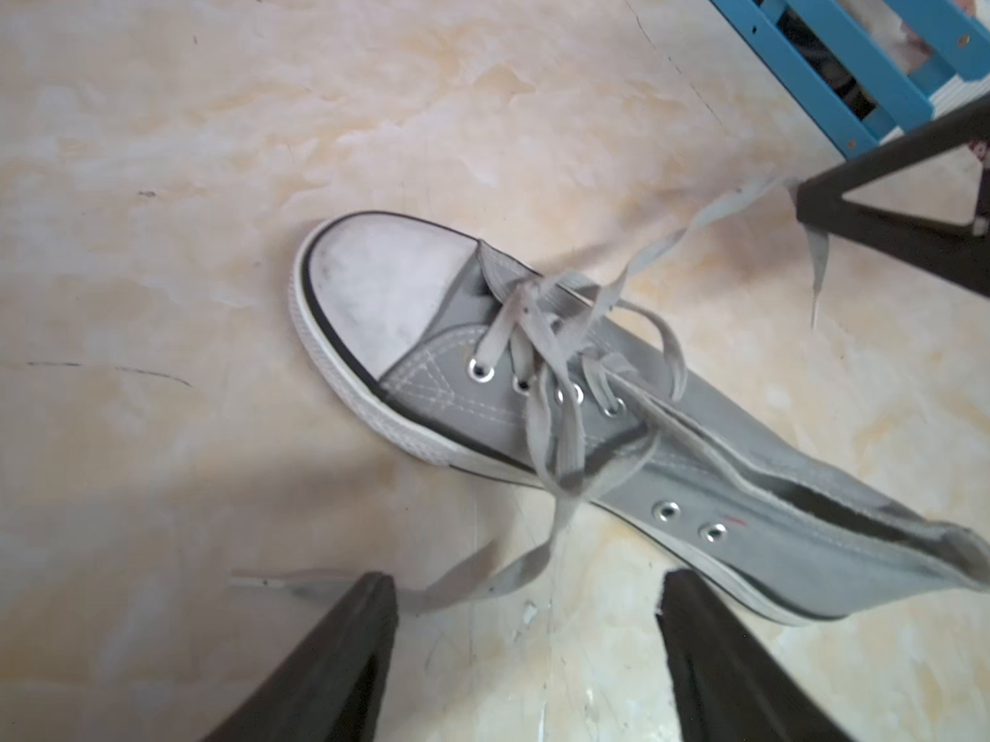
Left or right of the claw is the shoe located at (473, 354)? left
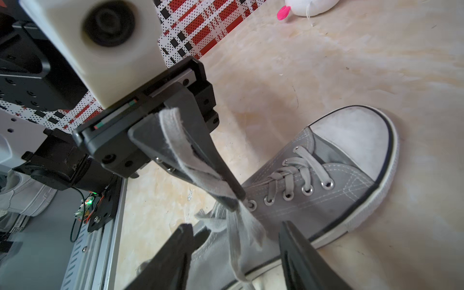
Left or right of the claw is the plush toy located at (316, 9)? right
